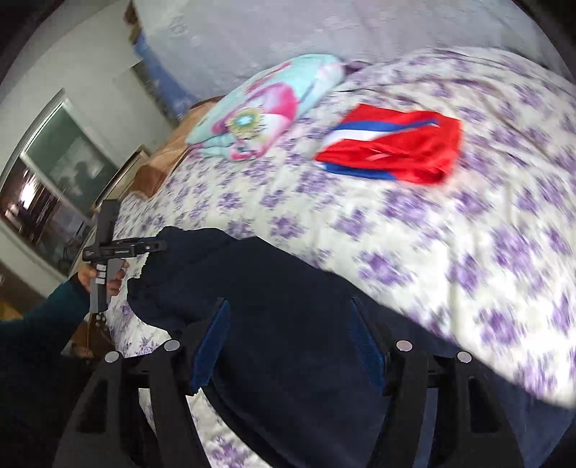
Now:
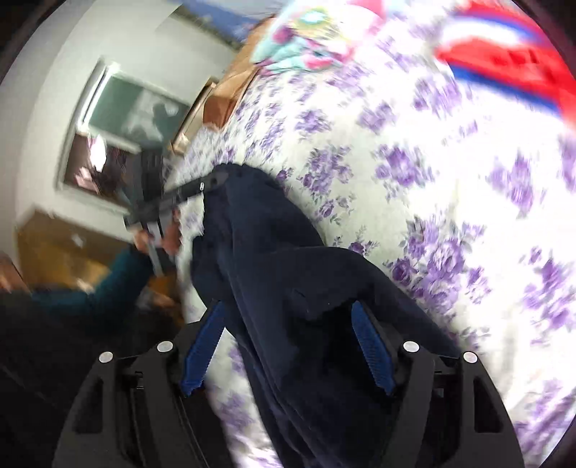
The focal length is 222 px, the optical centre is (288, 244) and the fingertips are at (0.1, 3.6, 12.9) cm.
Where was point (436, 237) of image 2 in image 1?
[305, 260]
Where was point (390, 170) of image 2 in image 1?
[278, 230]
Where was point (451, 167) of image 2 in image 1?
[314, 224]
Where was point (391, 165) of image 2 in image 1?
[279, 227]
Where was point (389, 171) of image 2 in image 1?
[277, 231]
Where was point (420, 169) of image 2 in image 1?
[296, 228]
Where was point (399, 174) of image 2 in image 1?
[283, 232]
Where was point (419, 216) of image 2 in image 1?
[294, 253]
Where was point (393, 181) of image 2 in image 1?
[280, 236]
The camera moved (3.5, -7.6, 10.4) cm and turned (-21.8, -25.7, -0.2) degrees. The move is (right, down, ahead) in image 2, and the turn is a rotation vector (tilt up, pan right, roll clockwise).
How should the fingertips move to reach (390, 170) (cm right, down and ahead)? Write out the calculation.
Match in image 1: (278, 230)
Lens distortion: too large to triangulate
Depth by eye ~ 18.4 cm
Right of the camera ~ 9.5 cm
Down from the camera ~ -6.9 cm
Offset = (right, down, depth) - fingertips = (9.5, -6.9, 18.4) - (0.1, 3.6, 12.9) = (9.4, -10.5, 5.5) cm
Between the fingers? no
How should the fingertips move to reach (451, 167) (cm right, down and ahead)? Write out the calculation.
Match in image 1: (314, 224)
Lens distortion: too large to triangulate
Depth by eye ~ 13.8 cm
Right of the camera ~ 13.5 cm
Down from the camera ~ -6.3 cm
Offset = (right, down, depth) - fingertips = (13.5, -6.3, 13.8) - (0.1, 3.6, 12.9) = (13.4, -9.9, 0.9) cm
Between the fingers? no
